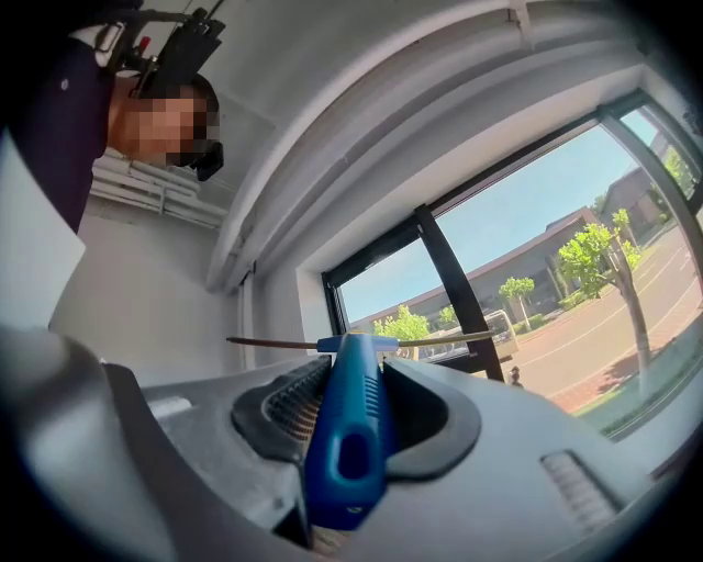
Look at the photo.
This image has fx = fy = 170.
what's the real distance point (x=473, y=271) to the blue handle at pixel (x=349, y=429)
0.835 meters.

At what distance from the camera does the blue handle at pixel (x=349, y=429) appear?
0.052 meters.

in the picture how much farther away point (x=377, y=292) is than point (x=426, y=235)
0.281 meters.

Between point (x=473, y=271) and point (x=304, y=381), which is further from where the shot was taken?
Point (x=473, y=271).

